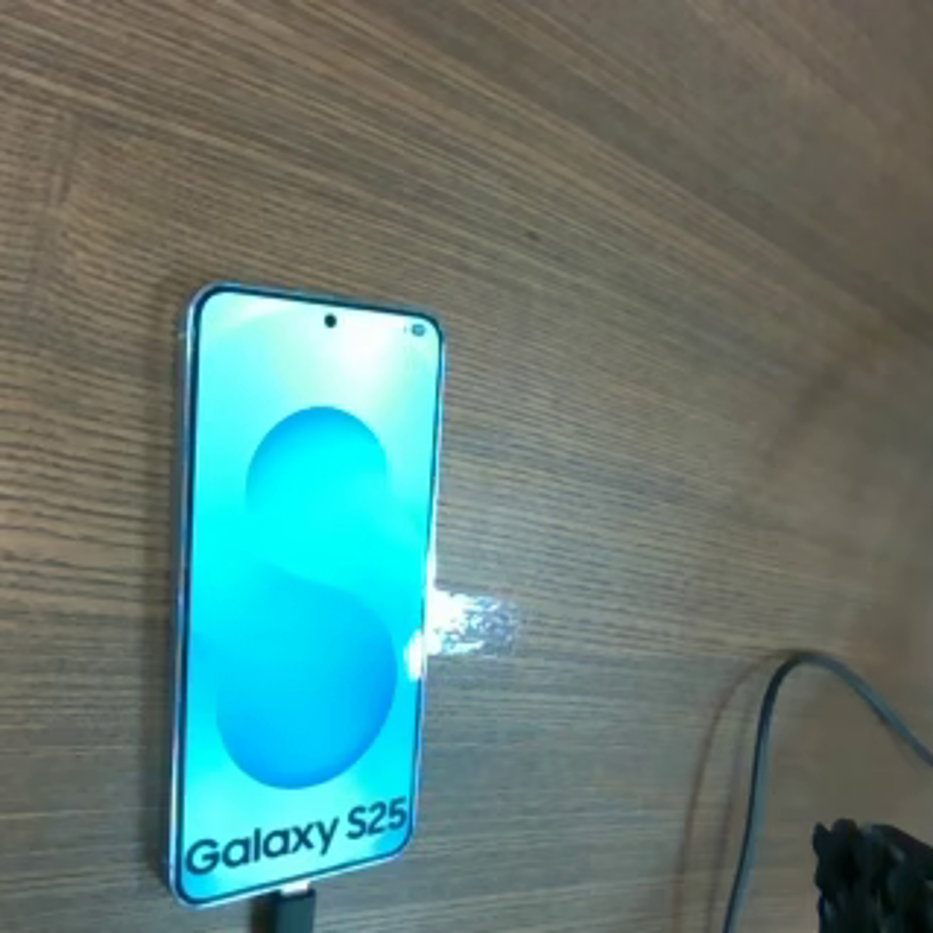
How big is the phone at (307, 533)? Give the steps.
Physical span ≈ 14.4 cm
Edges: (296, 882), (316, 297)
Apparent span = √((316 − 296)² + (882 − 297)²) = 585 px
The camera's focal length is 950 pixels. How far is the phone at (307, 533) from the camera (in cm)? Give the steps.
Distance = focal length × physical span / apparent span = 950 × 14.4 / 585 = 23.4 cm
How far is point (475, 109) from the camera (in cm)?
25.4
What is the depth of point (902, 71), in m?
0.379
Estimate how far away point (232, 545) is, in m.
0.217
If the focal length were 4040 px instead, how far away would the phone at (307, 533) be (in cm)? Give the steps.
Distance = focal length × physical span / apparent span = 4040 × 14.4 / 585 = 99.4 cm
